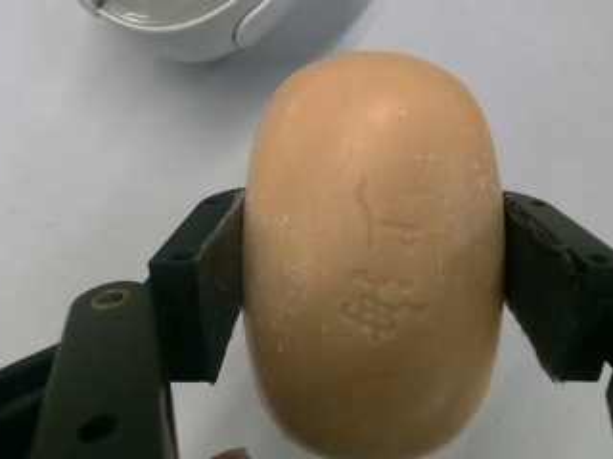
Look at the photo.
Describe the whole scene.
A rounded, peach-orange bar that looks like soap, with engraved markings on its face, sits between two black gripper fingers. Behind it is a plain pale surface, and part of a white, rounded object shows at the top left. A small bit of something brownish is just visible at the bottom edge.
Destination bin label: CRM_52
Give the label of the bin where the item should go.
The item should go in the bin labelled CRM_52.
Answer this for the image: the spot at (87, 213) closer to the camera than the soap bar at (374, 259)? (yes/no)
No
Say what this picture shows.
It shows a black gripper with a peach-coloured, soap-like bar between its fingers, above a pale surface.
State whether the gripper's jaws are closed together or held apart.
The jaws are held apart, with an object between them.
